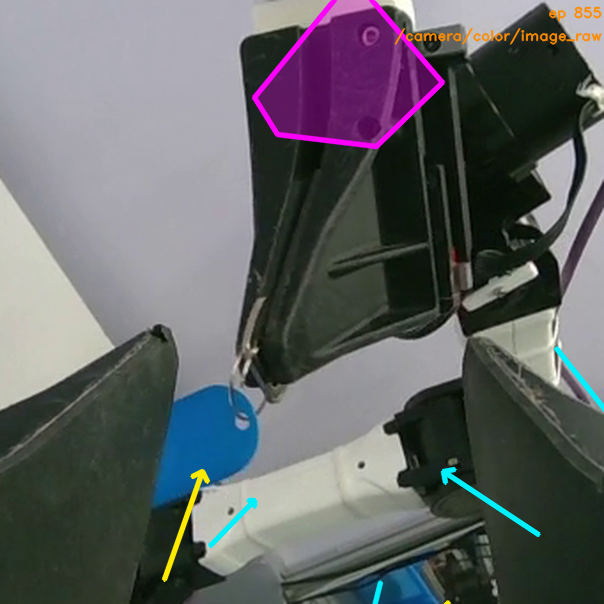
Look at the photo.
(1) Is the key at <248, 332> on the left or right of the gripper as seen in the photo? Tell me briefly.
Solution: That's left.
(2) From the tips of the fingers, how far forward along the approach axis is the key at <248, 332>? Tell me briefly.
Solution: Around 18 mm to go.
